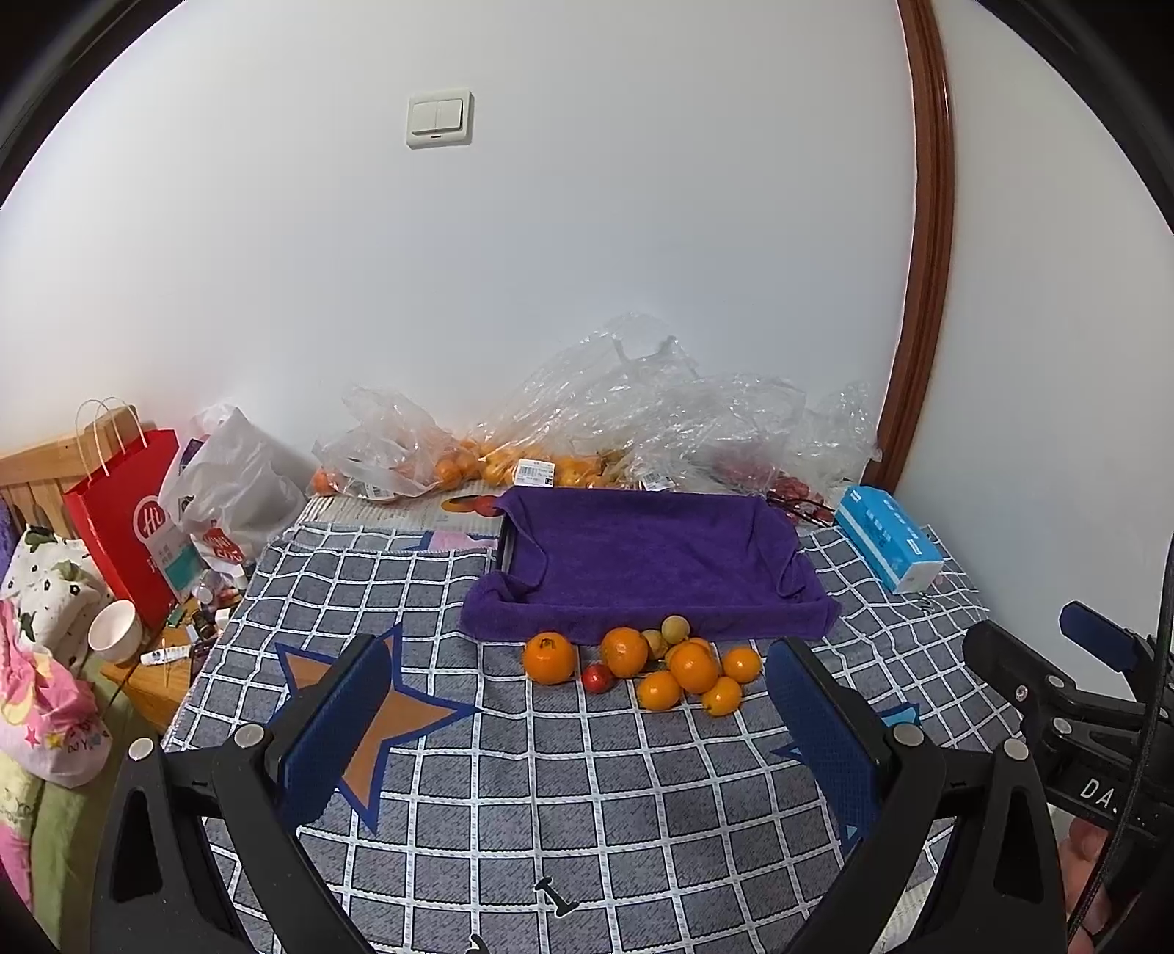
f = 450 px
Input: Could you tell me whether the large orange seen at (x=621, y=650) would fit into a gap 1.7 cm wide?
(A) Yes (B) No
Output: (B)
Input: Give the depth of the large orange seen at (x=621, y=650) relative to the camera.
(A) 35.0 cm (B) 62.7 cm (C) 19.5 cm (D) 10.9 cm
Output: (A)
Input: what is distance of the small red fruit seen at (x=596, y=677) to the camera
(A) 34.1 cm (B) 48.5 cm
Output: (A)
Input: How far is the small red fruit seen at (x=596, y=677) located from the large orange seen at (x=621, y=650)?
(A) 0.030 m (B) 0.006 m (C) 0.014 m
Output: (A)
